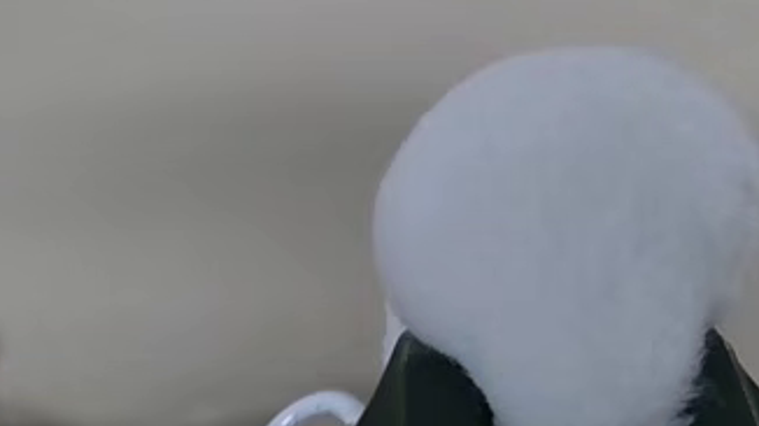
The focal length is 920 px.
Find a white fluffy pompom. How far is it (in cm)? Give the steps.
Position in the image: (571, 210)
Endpoints: (390, 318), (680, 410)
Span in pixels = √((680 − 390)² + (410 − 318)²) = 304 px
Real span ≈ 2.5 cm
Depth = focal length × real span / span in pixels = 920 × 2.5 / 304 = 7.6 cm
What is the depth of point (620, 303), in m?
0.069
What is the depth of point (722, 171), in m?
0.079
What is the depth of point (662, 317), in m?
0.070
